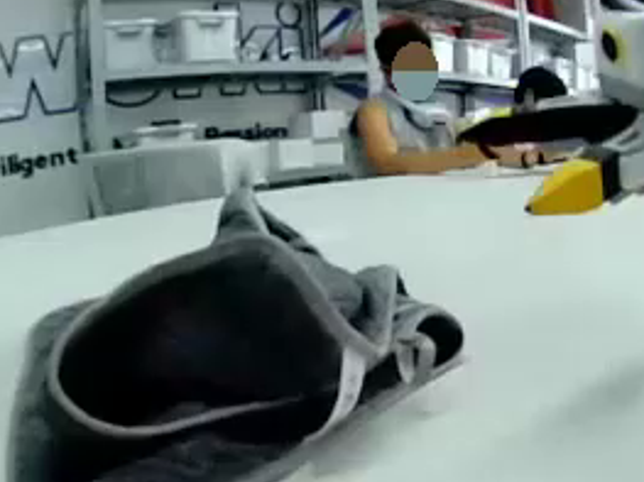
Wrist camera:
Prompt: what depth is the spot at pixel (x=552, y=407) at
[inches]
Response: Measured from the camera, the spot at pixel (x=552, y=407) is 9.9 inches away.

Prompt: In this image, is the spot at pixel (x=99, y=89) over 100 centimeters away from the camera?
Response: Yes.

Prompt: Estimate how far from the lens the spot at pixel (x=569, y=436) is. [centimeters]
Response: In camera coordinates, the spot at pixel (x=569, y=436) has a depth of 22.2 centimeters.

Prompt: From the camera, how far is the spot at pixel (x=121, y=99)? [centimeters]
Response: In this image, the depth of the spot at pixel (x=121, y=99) is roughly 262.9 centimeters.

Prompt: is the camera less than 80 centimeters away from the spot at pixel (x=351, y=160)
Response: No.

